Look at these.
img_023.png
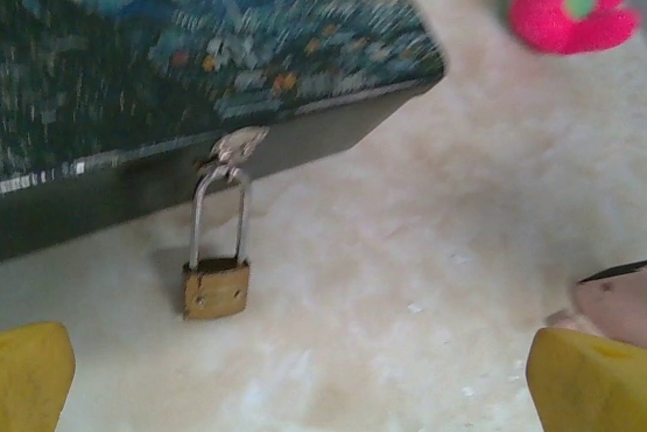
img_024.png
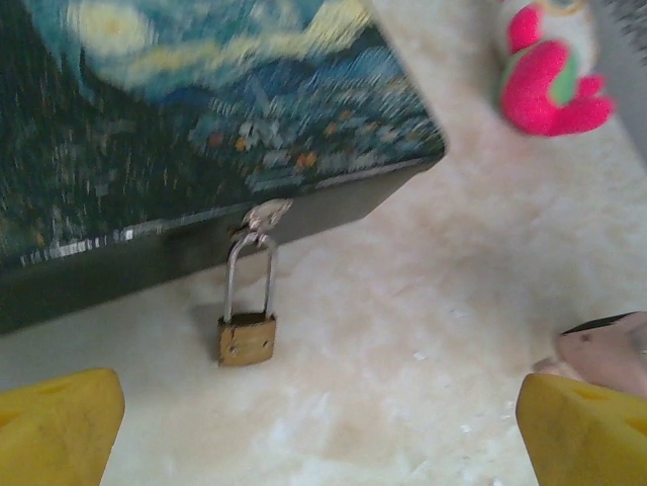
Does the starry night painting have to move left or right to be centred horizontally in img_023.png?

Right

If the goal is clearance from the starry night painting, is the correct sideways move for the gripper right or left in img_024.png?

Right

